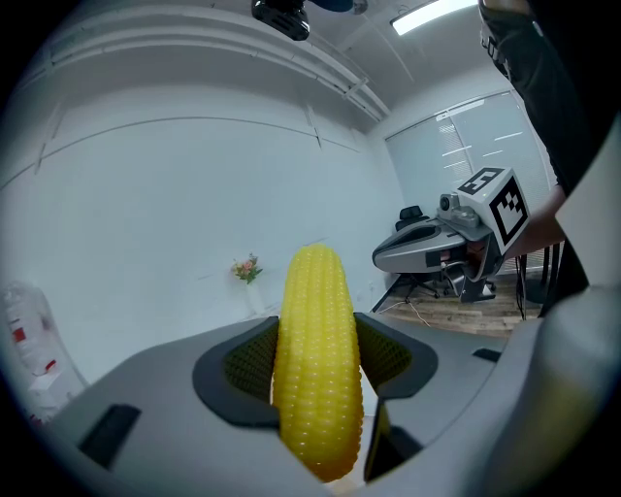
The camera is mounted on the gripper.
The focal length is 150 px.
Operator: Say how far pixel <194, 192> is from pixel <311, 181>. Give it in m.
Robot: 0.851 m
Operator: Find which of pixel <228, 133> and pixel <311, 181> lies farther from the camera.
Robot: pixel <311, 181>
Operator: farther from camera: pixel <194, 192> or pixel <348, 238>?
Robot: pixel <348, 238>
Operator: How far is it from pixel <208, 279> over to pixel <348, 238> in m?
Robot: 1.155 m
Operator: Okay, pixel <379, 146> versus pixel <259, 248>: which one's closer to the camera?
Robot: pixel <259, 248>
Operator: Pixel <208, 279> — depth in m?
Robot: 0.677 m
Operator: So how far is pixel <379, 146> from pixel <259, 248> in m?
Robot: 2.166 m
